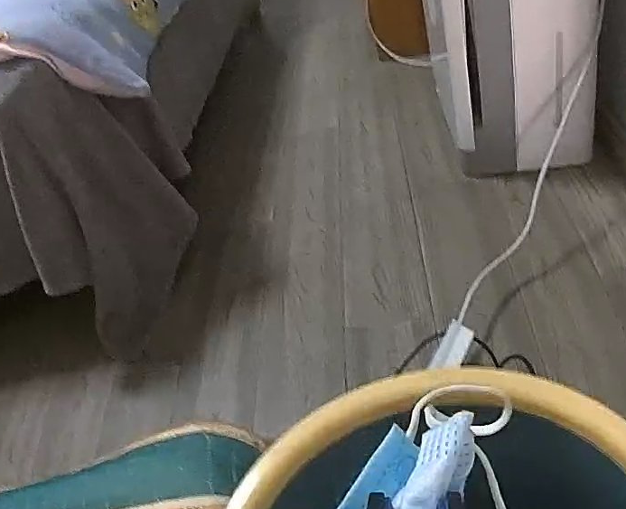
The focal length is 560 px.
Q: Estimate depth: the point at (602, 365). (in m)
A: Around 0.57 m.
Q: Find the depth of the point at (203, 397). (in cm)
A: Around 70 cm.
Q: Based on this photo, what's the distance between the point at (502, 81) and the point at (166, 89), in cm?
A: Around 60 cm.
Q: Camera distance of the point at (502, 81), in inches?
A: Around 32 in.
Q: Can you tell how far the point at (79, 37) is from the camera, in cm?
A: Around 68 cm.
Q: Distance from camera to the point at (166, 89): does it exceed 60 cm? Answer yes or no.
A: Yes.
